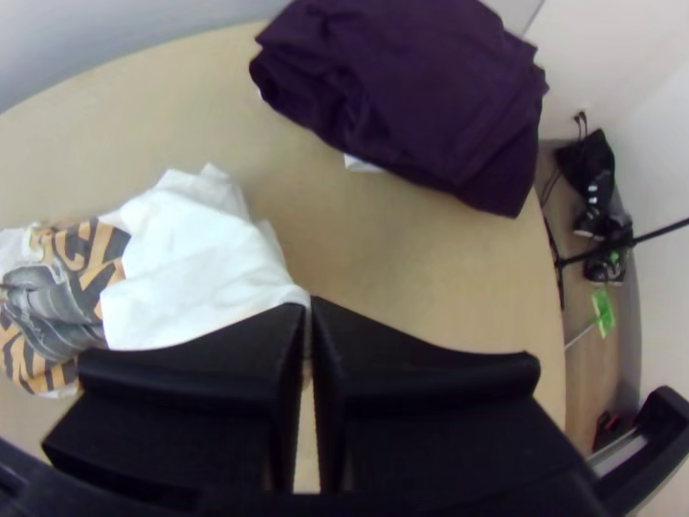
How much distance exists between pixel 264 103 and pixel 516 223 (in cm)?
33.5

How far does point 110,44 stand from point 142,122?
1.018 feet

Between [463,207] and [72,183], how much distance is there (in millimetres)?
500

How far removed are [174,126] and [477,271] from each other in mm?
395

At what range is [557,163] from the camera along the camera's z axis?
1.368 meters

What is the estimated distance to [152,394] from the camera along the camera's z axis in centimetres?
3.6

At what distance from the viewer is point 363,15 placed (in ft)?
0.789

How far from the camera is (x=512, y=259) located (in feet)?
1.143

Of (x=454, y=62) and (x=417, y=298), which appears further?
(x=417, y=298)

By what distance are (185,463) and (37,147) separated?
571 millimetres

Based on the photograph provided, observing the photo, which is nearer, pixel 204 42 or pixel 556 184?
pixel 204 42

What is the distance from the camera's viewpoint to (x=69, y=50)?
37.4cm

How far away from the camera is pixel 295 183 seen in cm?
34.2

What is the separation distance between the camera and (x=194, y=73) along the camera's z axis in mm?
355

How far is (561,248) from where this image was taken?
130.4cm

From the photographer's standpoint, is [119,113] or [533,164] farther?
[119,113]

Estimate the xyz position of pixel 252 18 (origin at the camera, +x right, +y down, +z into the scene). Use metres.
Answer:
(-0.163, -0.441, 0.472)

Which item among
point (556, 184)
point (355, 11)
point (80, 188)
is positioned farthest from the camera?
point (556, 184)

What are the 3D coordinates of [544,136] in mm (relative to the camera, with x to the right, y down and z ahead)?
(947, -524, 1241)

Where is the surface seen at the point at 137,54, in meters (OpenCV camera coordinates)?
(-0.311, -0.305, 0.353)

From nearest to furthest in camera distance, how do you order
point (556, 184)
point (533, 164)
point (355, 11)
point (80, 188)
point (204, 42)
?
point (355, 11), point (533, 164), point (80, 188), point (204, 42), point (556, 184)

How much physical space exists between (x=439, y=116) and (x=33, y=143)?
0.586 metres

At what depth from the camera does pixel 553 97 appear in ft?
3.017
